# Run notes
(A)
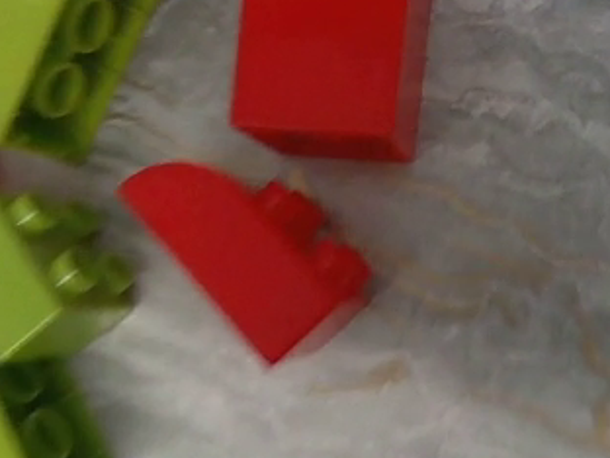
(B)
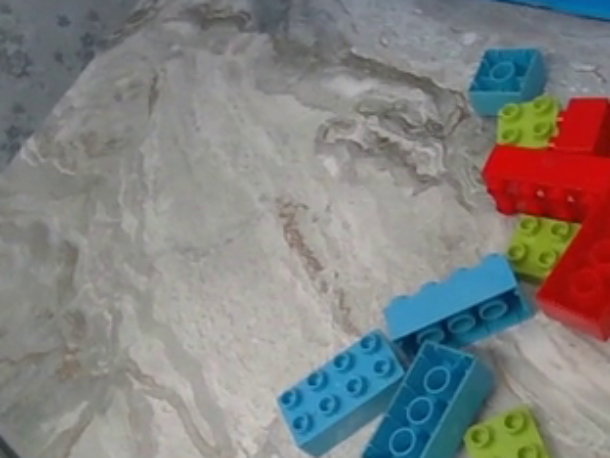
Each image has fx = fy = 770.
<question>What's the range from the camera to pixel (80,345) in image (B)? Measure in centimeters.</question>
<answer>50.8 centimetres</answer>
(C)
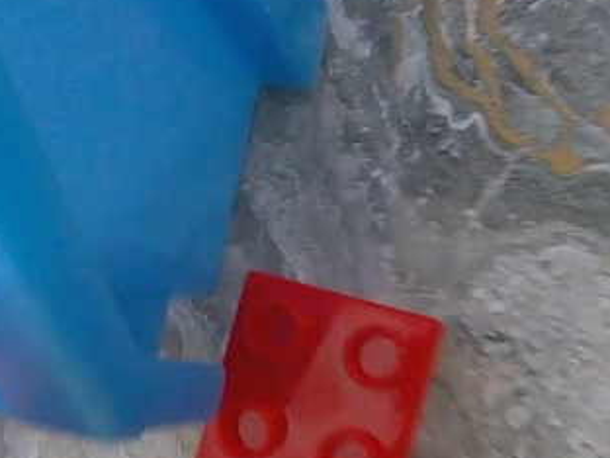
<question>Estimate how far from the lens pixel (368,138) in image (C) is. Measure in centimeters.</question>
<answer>14.0 centimetres</answer>
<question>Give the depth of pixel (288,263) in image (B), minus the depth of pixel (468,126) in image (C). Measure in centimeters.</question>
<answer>31.9 centimetres</answer>
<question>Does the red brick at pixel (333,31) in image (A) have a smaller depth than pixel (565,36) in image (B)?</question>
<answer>yes</answer>
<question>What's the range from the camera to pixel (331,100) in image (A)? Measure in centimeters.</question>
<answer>14.4 centimetres</answer>
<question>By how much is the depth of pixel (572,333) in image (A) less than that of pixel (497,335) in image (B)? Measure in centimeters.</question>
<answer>20.3 centimetres</answer>
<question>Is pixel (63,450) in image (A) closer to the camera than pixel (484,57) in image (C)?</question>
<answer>no</answer>
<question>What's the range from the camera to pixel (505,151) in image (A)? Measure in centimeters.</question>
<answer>16.5 centimetres</answer>
